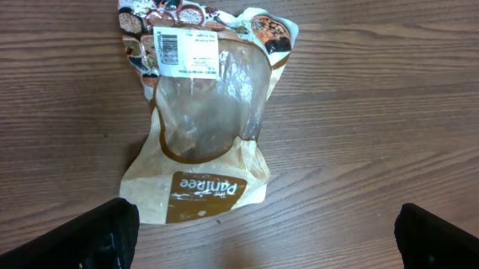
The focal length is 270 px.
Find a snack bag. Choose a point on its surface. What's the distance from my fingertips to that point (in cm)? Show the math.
Where the fingertips would meet: pixel (262, 215), depth ≈ 9.5 cm
Snack bag: pixel (208, 55), depth ≈ 21.9 cm
Forward = object depth - fingertip depth = 21.9 - 9.5 = 12.4 cm
Right of the fingertips ≈ -4.5 cm
Down from the fingertips ≈ -8.5 cm
Straight-line distance = √(forward² + right² + down²) = √(12.4² + (-4.5)² + (-8.5)²) = 15.7 cm
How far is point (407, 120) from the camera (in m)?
0.343
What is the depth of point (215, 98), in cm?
23.6
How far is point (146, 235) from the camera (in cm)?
30.5
